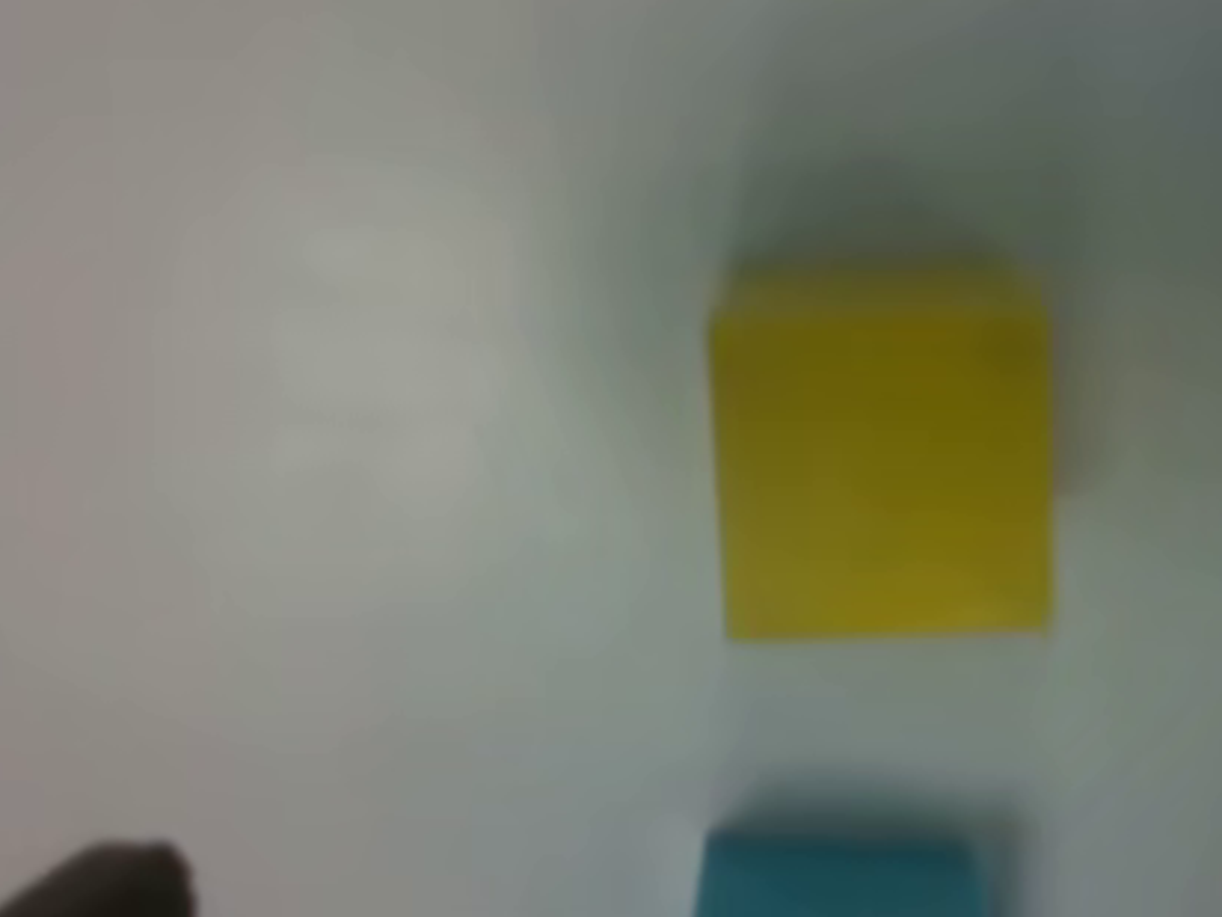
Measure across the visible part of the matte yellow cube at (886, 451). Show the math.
True span ≈ 4.0 cm
Opposite edges: (719, 457), (1051, 447)
Apparent span = √((1051 - 719)² + (457 - 447)²) = 332 px
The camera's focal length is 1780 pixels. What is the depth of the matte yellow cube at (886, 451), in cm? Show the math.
Distance = focal length × true span / apparent span = 1780 × 4.0 / 332 = 21.4 cm
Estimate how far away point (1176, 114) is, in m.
0.244
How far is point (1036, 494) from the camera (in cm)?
21.4
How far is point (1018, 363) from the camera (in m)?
0.211
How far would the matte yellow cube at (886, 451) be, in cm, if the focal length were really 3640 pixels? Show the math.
Distance = focal length × true span / apparent span = 3640 × 4.0 / 332 = 43.9 cm
